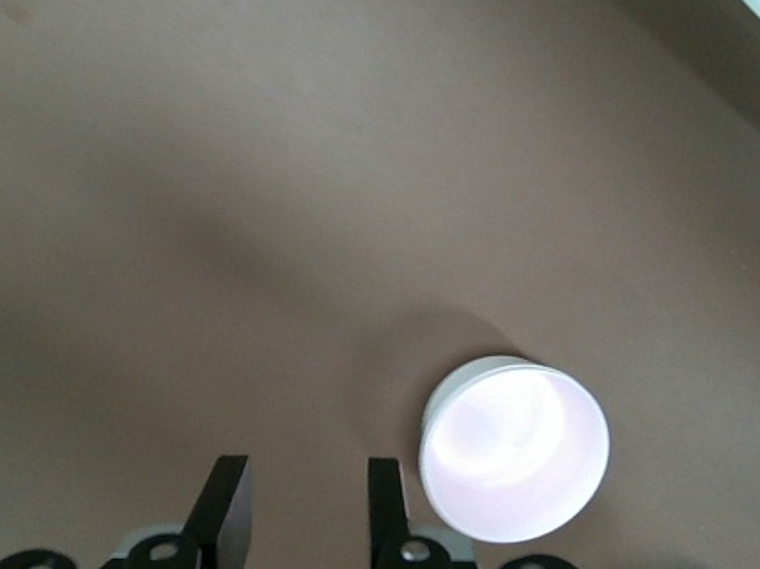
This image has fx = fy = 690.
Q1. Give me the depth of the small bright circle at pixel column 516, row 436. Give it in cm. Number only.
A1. 46.2

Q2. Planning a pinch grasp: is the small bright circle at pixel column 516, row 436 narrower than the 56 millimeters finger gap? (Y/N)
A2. N

